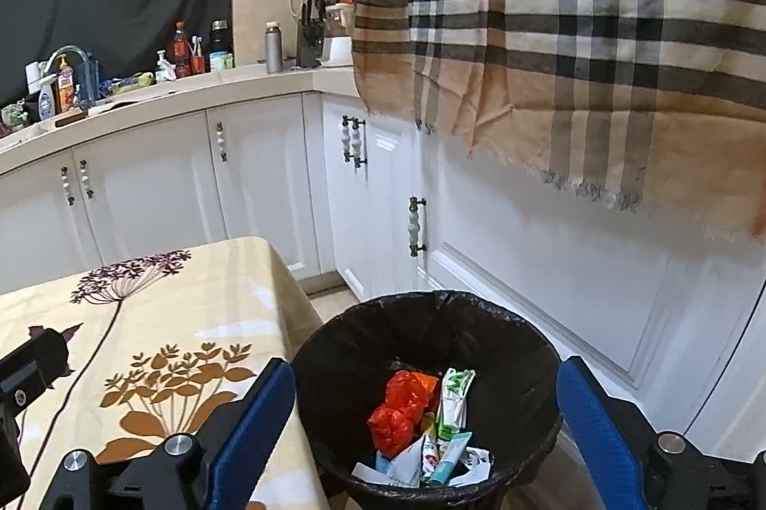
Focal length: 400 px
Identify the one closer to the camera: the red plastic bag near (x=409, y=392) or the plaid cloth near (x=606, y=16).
The plaid cloth is in front.

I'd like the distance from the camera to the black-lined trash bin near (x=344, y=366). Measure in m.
0.432 m or so.

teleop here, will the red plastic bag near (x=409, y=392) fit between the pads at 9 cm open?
Yes

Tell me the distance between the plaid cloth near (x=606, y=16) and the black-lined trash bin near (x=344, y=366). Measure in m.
Looks like 0.437 m.

